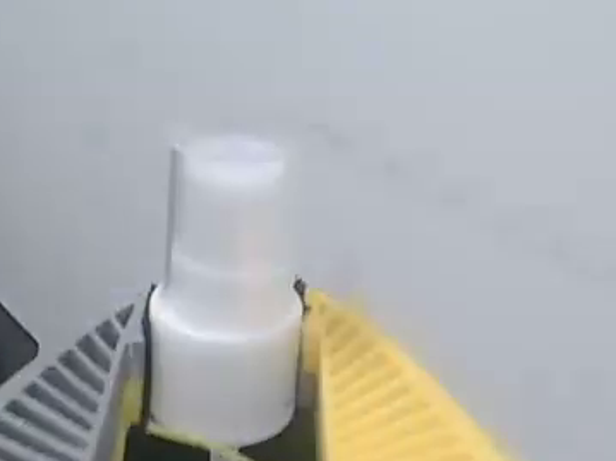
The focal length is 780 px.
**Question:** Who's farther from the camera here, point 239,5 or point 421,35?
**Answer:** Seen from the camera, of point 239,5 and point 421,35 the further one is point 239,5.

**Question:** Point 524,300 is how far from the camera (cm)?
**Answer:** The range from the camera to point 524,300 is 43 cm.

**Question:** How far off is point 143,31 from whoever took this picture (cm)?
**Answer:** From the viewpoint of this photo, point 143,31 is 58 cm away.

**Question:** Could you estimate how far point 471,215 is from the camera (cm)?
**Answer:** Point 471,215 has a depth from the camera of 44 cm.

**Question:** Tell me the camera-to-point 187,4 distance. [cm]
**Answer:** Measured from the camera, point 187,4 is 55 cm away.

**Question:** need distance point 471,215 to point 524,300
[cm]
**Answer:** The vector from point 471,215 to point 524,300 has a length of 5 cm.

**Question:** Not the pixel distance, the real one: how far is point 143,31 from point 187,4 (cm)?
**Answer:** Point 187,4 lies at a distance from point 143,31 of about 5 cm.

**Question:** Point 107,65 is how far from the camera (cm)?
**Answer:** Point 107,65 appears at a camera distance of 61 cm.

